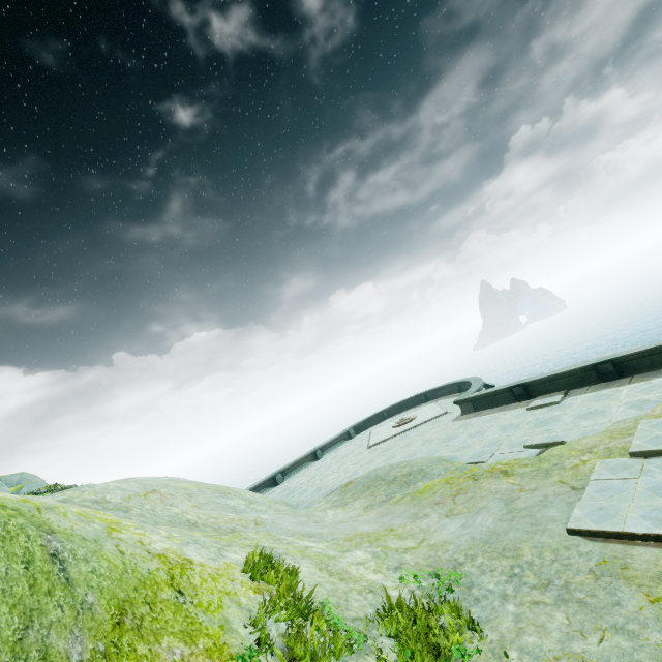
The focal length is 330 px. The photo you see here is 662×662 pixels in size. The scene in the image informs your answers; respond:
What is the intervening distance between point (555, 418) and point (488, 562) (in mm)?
8629

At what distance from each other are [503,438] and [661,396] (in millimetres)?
4843

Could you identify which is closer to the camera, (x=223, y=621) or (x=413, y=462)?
(x=223, y=621)

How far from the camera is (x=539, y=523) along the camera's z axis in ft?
20.2

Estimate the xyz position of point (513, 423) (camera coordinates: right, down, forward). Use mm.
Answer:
(7593, 3850, 13766)

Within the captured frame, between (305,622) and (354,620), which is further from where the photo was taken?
(354,620)

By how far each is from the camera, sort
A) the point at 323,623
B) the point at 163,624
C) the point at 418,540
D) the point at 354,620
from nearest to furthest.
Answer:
the point at 163,624
the point at 323,623
the point at 354,620
the point at 418,540

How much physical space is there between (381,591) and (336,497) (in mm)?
8613

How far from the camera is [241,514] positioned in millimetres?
9625

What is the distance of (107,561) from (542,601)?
5783 millimetres

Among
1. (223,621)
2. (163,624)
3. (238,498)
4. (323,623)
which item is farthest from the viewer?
(238,498)

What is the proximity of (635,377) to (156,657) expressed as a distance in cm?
1632

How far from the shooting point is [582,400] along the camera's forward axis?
41.7 ft

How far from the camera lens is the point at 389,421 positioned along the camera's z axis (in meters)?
27.8

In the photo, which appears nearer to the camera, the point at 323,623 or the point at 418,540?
the point at 323,623

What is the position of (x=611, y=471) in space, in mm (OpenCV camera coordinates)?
(5498, 2744, 6480)

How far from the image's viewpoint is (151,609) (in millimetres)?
3969

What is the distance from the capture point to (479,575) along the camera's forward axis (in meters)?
5.50

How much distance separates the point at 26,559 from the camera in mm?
3723

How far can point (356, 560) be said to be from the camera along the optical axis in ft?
22.1

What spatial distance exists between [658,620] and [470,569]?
2.58 metres

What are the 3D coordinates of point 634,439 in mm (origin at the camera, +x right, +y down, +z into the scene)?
(6410, 2282, 6988)

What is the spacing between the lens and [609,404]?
36.9 feet
